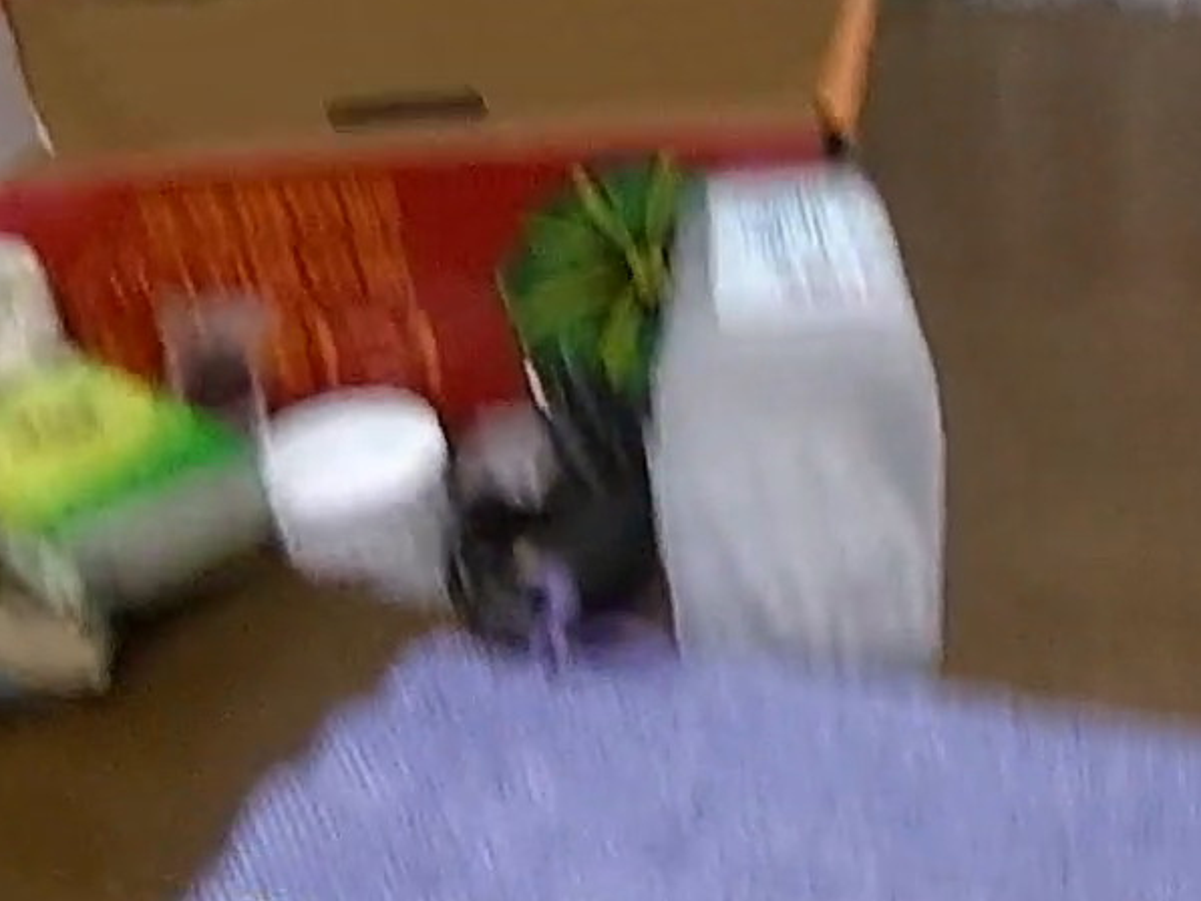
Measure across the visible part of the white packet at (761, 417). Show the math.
Physical size ≈ 4.7 cm
Endpoints: (648, 417), (942, 417)
Size in pixels = 942 - 648 = 294 px
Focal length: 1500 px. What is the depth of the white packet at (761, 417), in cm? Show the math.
Distance = focal length * physical size / size in pixels = 1500 * 4.7 / 294 = 24.0 cm
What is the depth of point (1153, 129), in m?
0.474
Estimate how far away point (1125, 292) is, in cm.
37.4
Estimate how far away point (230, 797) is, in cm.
23.8
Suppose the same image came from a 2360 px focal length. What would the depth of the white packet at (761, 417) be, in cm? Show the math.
Distance = focal length * physical size / size in pixels = 2360 * 4.7 / 294 = 37.7 cm
